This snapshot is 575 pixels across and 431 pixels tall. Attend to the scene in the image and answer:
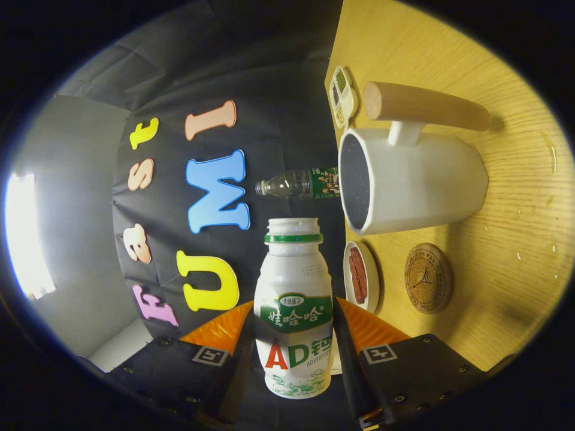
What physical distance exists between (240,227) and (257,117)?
52.9 centimetres

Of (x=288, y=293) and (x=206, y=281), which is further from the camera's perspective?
(x=206, y=281)

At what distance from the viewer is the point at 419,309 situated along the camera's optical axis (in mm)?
159

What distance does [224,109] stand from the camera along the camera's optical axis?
2.442 feet

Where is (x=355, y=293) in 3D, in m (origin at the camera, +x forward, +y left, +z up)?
(0.379, -0.147, -0.194)

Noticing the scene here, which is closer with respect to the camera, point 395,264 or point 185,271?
point 395,264

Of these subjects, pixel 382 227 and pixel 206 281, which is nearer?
pixel 382 227

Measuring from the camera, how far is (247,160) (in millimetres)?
738

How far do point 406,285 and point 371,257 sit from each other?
108 mm

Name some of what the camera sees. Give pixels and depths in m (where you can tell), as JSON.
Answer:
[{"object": "uncapped white bottle", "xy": [294, 299], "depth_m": 0.099}, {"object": "small divided white dish", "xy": [342, 96], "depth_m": 0.374}, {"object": "wooden handle", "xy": [424, 105]}]

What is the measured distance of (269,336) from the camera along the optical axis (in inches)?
3.84

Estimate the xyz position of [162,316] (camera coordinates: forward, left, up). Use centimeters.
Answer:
(79.7, 72.2, -64.1)

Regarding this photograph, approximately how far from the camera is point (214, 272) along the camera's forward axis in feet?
2.472

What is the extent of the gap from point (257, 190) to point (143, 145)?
93.6cm

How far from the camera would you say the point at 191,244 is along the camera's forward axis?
0.765 meters

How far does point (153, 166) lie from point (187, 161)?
232mm

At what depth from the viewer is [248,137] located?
737 mm

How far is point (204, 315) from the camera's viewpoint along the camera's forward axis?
75.9 cm
